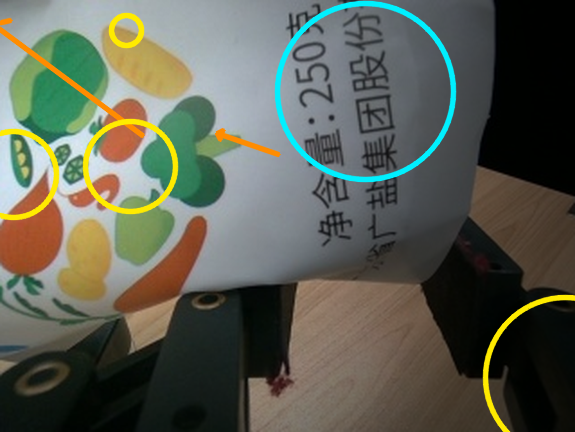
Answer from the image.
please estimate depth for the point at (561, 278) 24.1 centimetres
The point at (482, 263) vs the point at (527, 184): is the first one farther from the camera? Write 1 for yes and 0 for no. 0
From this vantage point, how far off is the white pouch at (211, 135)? 5.9 centimetres
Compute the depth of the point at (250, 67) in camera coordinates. 5.6 centimetres
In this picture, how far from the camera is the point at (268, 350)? 7.3 centimetres
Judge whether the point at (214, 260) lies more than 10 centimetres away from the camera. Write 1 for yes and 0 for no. 0
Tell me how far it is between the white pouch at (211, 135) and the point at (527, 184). 36.9 centimetres
